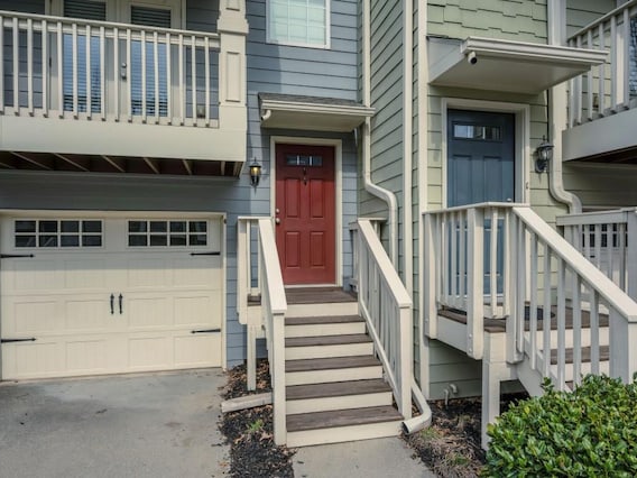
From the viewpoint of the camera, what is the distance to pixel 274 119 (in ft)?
15.0

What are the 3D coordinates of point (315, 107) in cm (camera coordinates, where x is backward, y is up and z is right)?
(-434, 145, -3)

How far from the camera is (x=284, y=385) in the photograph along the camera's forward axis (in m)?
2.95

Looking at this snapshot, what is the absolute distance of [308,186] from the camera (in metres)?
5.00

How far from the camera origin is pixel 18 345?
14.3 ft

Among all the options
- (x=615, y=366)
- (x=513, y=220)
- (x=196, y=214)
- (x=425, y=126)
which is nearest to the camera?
(x=615, y=366)

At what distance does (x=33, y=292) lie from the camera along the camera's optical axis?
4.38m

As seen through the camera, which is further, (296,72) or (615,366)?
(296,72)

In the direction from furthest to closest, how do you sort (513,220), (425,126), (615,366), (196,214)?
(196,214), (425,126), (513,220), (615,366)

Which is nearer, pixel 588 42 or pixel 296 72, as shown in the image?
pixel 588 42

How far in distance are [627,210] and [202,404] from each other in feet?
12.9

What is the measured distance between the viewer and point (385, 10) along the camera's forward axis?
14.0 feet

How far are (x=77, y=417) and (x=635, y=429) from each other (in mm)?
3960

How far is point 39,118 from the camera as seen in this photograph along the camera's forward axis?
320 centimetres

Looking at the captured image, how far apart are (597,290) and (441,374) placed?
1.78m

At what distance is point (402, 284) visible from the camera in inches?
135

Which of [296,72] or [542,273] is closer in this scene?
[542,273]

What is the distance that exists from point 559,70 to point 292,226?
3.08 m

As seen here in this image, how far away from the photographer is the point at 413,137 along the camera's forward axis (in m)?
3.71

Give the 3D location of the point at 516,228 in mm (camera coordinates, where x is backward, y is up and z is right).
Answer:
(-2837, 75, 1392)

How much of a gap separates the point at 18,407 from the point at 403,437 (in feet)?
11.6

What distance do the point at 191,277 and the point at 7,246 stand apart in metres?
2.02

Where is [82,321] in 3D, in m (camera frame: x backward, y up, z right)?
(-4.49, -0.96, -2.74)
